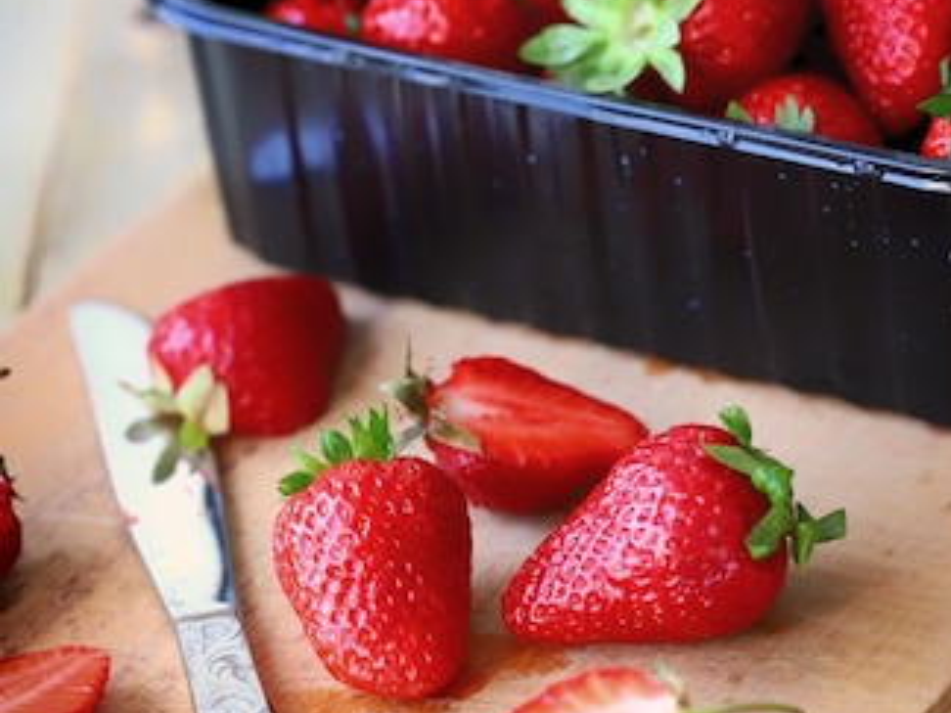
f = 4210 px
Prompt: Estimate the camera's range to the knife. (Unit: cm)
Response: around 78.7 cm

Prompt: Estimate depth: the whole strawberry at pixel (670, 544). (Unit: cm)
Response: around 78.2 cm

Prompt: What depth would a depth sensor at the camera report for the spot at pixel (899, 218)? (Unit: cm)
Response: around 83.3 cm

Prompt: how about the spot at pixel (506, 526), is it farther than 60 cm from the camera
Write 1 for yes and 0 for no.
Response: 1

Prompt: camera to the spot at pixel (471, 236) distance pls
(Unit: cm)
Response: around 90.4 cm

